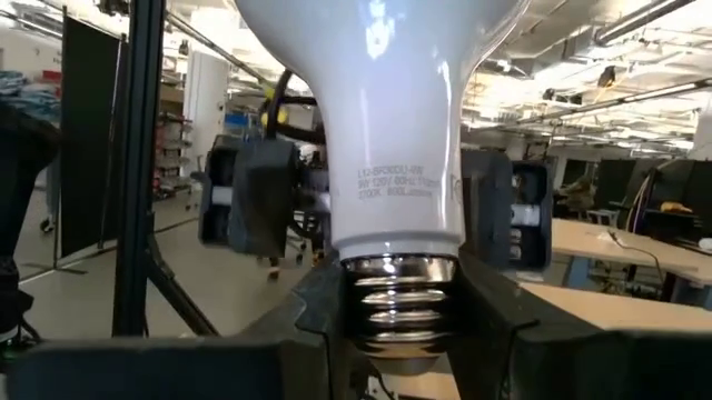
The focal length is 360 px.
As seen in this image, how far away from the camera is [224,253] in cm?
282.8

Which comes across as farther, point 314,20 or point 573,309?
point 573,309

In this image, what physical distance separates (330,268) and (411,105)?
4.4 cm

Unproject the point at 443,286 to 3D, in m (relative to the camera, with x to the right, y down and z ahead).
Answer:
(0.021, 0.021, 0.084)

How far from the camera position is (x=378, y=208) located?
8.7 cm

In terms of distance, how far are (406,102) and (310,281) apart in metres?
0.048

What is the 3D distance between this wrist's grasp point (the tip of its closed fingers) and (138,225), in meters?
0.546

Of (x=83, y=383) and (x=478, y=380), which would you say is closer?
(x=83, y=383)

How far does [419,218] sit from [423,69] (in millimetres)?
37

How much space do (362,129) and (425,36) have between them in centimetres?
2.7

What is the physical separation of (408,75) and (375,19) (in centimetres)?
1.6

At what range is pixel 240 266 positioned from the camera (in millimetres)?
2652

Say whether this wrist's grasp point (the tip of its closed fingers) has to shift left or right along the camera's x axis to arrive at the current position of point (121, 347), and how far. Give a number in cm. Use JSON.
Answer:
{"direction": "left", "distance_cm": 3.3}

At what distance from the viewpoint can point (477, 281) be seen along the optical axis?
7.6 centimetres

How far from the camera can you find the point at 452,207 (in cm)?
8.8

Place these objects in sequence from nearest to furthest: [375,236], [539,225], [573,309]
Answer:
[375,236] → [539,225] → [573,309]

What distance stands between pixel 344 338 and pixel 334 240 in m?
0.024

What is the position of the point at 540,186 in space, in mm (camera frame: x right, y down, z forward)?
(106, -7, 203)

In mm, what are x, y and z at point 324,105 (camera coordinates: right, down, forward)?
(-8, -25, 98)

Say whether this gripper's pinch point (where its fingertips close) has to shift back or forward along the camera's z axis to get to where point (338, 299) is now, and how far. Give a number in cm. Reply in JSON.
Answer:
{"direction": "back", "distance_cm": 3.6}

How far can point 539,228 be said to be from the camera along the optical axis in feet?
0.660

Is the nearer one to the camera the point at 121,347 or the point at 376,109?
the point at 121,347

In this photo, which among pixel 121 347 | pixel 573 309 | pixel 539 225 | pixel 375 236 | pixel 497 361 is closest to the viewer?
pixel 121 347

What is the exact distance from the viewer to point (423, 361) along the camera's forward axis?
0.083m

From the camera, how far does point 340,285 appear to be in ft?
0.257

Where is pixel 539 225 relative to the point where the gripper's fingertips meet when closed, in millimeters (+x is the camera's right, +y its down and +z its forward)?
(94, -3, 92)

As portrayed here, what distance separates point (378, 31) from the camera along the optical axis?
8.7 cm
